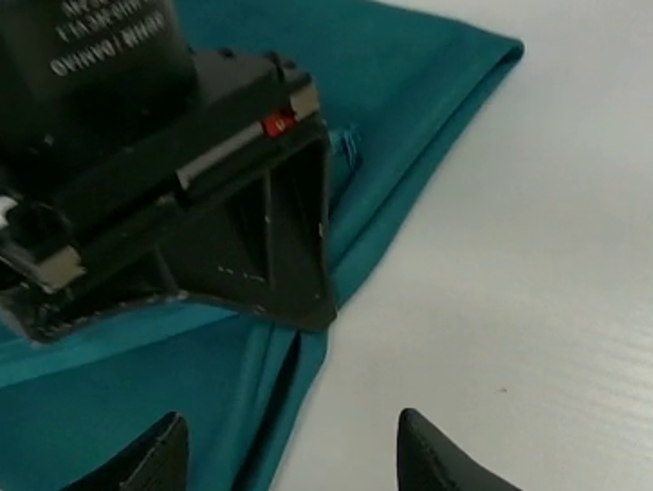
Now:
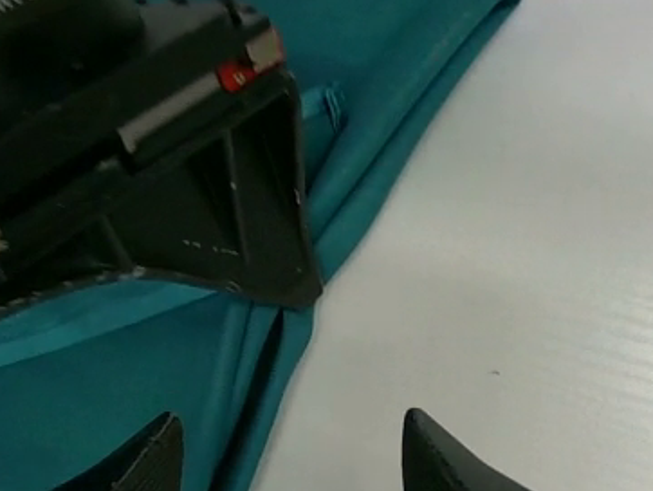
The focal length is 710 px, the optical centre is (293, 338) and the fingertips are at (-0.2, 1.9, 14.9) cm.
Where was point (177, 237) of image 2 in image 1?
[214, 264]
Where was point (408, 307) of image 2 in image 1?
[417, 331]
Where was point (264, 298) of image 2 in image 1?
[284, 321]
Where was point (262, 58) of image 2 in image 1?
[302, 109]
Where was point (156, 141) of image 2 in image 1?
[206, 180]
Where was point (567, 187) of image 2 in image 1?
[567, 224]
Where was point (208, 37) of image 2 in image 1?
[258, 90]
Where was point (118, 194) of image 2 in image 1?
[172, 225]
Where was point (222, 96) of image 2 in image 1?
[265, 141]
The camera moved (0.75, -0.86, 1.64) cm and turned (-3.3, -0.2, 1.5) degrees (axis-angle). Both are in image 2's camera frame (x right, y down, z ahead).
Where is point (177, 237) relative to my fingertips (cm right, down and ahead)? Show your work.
In image 1: (214, 264)
Lens distortion: small
Without the rotation = (214, 264) rotated by (3.3, 0.2, -1.5) degrees = (213, 224)
Shift in x = 213 - 177 = 36 px
Pixels from centre = 213 - 293 = -80 px
Depth = (focal length × move right - pixels from centre × move ahead) / shift = (710 × 0.75 - (-80) × 1.64) / 36 = (532.5 - (-131.2)) / 36 = 663.7 / 36 = 18.4 cm
Right of the camera = (x - centre x) × depth / focal length = (177 - 293) × 18.4 / 710 = -3.0 cm
Down from the camera = (y - centre y) × depth / focal length = (237 - 338) × 18.4 / 710 = -2.6 cm
From the fingertips = (right, down, depth) - fingertips = (-3.0, -2.6, 18.4) - (-0.2, 1.9, 14.9) = (-2.8, -4.5, 3.5) cm
Between the fingers? no
